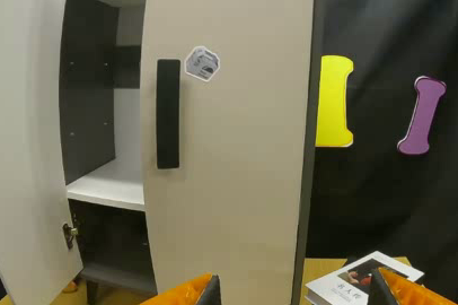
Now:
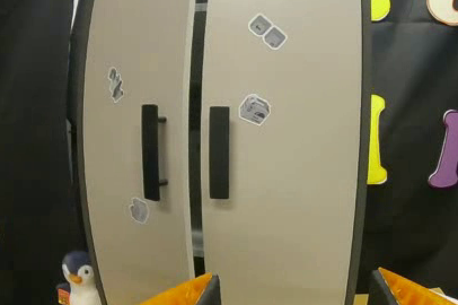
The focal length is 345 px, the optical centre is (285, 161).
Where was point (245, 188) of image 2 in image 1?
[193, 145]
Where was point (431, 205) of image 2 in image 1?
[400, 173]
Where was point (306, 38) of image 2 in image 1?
out of view
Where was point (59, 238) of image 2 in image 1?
hidden
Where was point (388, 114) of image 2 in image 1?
[357, 77]
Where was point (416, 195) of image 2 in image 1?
[384, 162]
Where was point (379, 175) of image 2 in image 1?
[344, 138]
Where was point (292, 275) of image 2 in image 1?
[239, 234]
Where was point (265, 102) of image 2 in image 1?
[214, 55]
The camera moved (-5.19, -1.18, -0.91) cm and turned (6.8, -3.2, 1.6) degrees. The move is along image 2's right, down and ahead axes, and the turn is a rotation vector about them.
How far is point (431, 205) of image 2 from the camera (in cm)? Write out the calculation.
Match in image 1: (400, 173)
Lens distortion: too large to triangulate
Estimated depth ≈ 107.4 cm
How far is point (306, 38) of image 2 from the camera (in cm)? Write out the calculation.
Match in image 1: out of view, so can't triangulate
Estimated depth ≈ 46.7 cm
